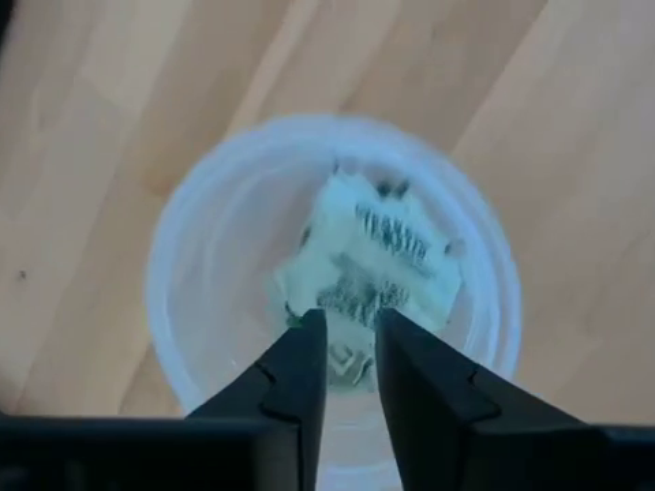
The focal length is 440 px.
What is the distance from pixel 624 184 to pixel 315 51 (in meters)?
0.141

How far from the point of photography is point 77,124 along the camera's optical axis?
0.782ft

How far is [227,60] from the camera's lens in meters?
0.214

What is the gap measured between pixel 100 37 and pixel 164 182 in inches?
3.38

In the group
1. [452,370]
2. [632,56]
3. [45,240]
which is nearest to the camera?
[452,370]

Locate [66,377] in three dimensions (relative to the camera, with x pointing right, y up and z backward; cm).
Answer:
(-16.2, -8.1, -26.0)

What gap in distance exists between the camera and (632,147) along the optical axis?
0.596 ft

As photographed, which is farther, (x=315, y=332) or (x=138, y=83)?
(x=138, y=83)

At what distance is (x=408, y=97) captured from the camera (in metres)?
0.198

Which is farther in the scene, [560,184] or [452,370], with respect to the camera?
[560,184]

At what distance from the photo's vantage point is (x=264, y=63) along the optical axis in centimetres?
21.0

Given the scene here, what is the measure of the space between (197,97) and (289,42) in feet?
0.177

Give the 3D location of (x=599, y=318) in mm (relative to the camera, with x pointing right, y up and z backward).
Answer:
(113, -30, -191)

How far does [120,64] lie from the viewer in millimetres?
228

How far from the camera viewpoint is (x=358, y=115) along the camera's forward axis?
0.669ft

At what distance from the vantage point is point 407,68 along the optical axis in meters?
0.197

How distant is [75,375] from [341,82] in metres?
0.229
